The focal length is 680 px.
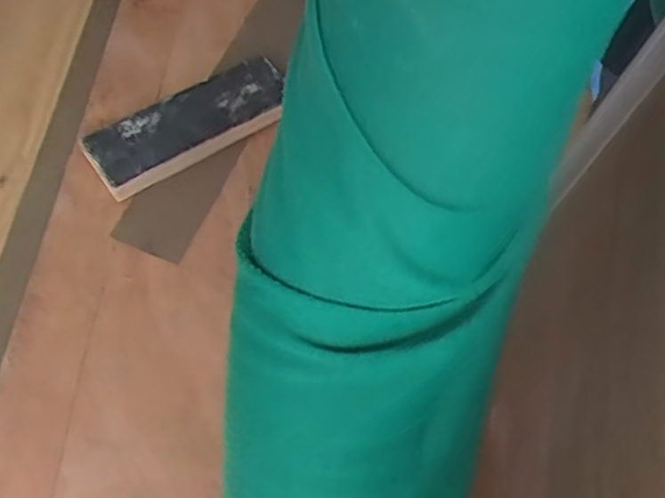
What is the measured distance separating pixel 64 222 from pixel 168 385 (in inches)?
6.38

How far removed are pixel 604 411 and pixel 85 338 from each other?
37.4 centimetres

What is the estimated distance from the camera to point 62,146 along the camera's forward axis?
587 millimetres

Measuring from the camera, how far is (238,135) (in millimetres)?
579

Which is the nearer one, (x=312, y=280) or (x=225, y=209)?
(x=312, y=280)

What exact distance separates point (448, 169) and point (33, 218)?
1.502ft

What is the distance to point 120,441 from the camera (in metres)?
0.47

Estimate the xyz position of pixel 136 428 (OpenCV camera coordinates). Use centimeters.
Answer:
(-13.5, 12.4, 47.6)

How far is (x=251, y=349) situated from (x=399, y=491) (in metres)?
0.07

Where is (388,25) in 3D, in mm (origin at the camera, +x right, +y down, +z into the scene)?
(15, -61, 185)

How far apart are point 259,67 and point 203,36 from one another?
76mm

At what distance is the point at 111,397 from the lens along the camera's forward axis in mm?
479

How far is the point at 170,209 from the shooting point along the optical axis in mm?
563

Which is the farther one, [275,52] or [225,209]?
[275,52]

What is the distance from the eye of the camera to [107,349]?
49.5 centimetres

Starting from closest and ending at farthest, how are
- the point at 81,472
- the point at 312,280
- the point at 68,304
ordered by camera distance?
1. the point at 312,280
2. the point at 81,472
3. the point at 68,304

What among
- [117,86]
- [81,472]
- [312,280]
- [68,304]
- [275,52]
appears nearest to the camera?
[312,280]

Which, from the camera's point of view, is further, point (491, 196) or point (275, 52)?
point (275, 52)

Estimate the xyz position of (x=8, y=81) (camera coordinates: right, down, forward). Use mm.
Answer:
(-290, -150, 613)

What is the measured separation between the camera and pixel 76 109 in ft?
1.97

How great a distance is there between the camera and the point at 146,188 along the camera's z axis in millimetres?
557

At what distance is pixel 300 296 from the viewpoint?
8.92 inches

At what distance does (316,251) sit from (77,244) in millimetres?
374
